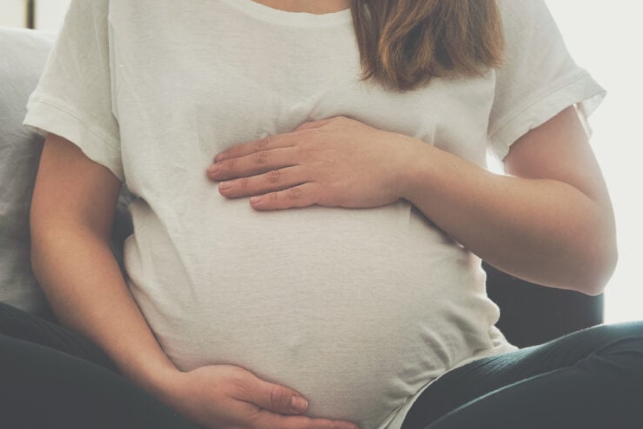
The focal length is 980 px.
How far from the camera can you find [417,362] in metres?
0.85

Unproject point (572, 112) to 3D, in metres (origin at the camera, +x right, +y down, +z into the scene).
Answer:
(0.25, -0.10, 0.97)

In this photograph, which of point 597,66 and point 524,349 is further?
point 597,66

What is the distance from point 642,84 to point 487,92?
160 centimetres

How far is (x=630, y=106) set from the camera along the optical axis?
8.01 feet

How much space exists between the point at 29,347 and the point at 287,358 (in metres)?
0.21

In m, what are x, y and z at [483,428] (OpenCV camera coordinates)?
(0.11, 0.15, 0.67)

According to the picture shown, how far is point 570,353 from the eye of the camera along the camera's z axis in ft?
2.47

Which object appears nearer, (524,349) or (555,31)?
(524,349)

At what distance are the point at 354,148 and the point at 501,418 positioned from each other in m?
0.30

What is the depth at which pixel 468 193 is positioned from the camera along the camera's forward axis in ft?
2.86

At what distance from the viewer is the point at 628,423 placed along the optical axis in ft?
2.18

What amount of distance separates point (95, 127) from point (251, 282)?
24 centimetres

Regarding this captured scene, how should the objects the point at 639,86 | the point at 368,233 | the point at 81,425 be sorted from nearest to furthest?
1. the point at 81,425
2. the point at 368,233
3. the point at 639,86

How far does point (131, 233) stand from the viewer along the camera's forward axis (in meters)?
1.06

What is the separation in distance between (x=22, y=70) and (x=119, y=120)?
0.17 m

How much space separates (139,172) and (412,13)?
30cm

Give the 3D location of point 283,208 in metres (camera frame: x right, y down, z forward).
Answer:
(-0.03, 0.00, 0.86)

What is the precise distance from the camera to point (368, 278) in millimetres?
828

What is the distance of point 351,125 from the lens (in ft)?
2.97

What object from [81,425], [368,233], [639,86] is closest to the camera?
[81,425]

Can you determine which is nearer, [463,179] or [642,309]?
[463,179]

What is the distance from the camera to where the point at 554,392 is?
682 mm
